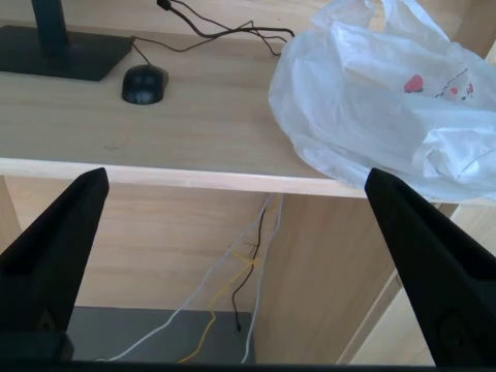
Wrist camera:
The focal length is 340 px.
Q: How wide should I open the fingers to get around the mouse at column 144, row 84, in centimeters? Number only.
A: 5.1
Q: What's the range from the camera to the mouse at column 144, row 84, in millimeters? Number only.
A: 392
